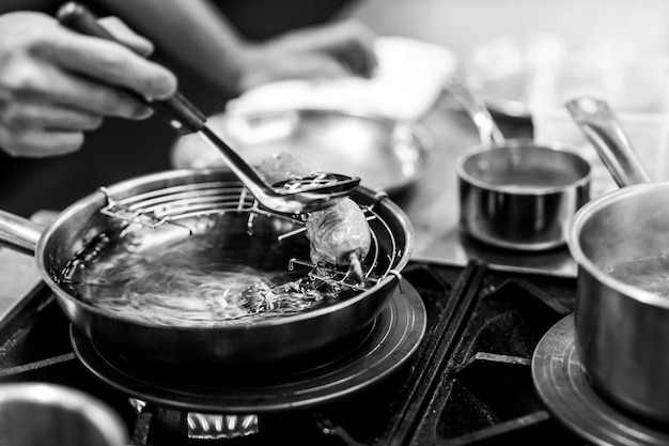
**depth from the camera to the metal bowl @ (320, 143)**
120.3 cm

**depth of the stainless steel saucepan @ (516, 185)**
103.8 cm

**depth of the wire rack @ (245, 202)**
94.9 cm

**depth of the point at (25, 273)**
94.0 cm

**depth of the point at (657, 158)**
104.7 cm

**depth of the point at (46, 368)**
81.5 cm

